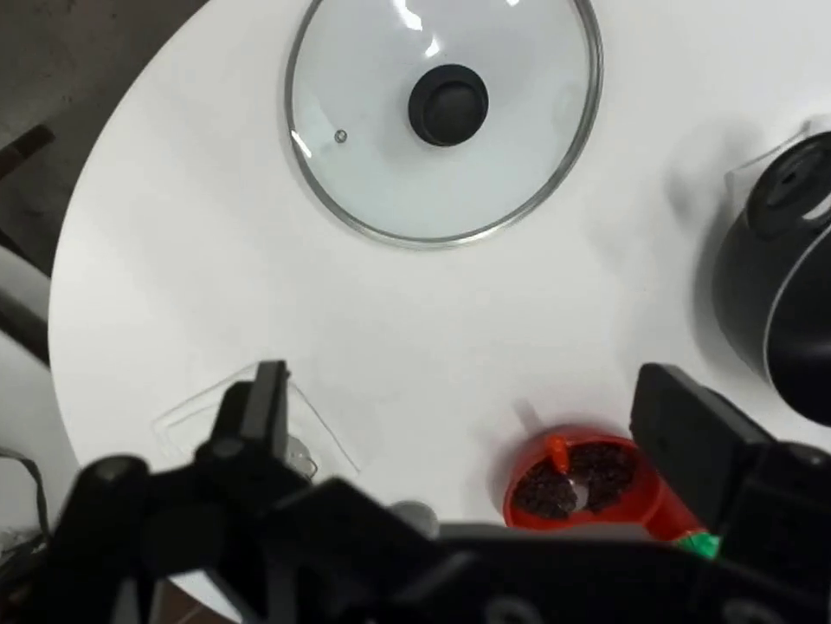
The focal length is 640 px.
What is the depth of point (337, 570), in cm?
8.4
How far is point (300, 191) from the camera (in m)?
0.542
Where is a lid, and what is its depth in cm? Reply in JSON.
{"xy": [446, 121], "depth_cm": 46.6}
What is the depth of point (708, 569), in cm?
8.2
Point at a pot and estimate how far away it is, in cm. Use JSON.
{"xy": [814, 286], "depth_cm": 54.8}
